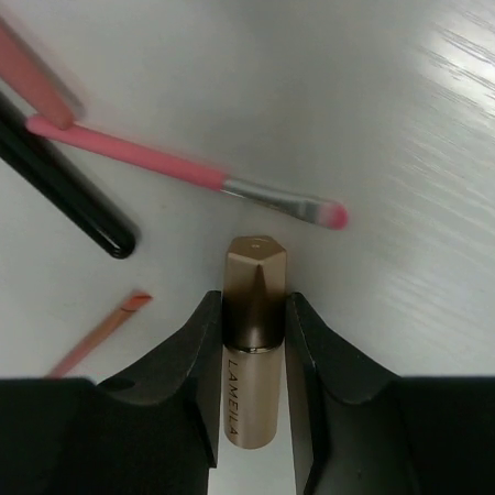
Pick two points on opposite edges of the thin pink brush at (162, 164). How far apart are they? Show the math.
Real size ~ 10.4 cm
Endpoints: (27, 125), (346, 219)
Apparent size = sqrt((346 - 27)**2 + (219 - 125)**2) = 333 px
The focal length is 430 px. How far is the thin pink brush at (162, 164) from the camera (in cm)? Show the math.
Distance from the camera = focal length * real size / apparent size = 430 * 10.4 / 333 = 13.4 cm
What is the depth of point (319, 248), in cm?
13.9
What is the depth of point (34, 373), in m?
0.20
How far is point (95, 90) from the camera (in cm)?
13.0
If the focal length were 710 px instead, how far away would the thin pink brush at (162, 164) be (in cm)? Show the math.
Distance from the camera = focal length * real size / apparent size = 710 * 10.4 / 333 = 22.2 cm
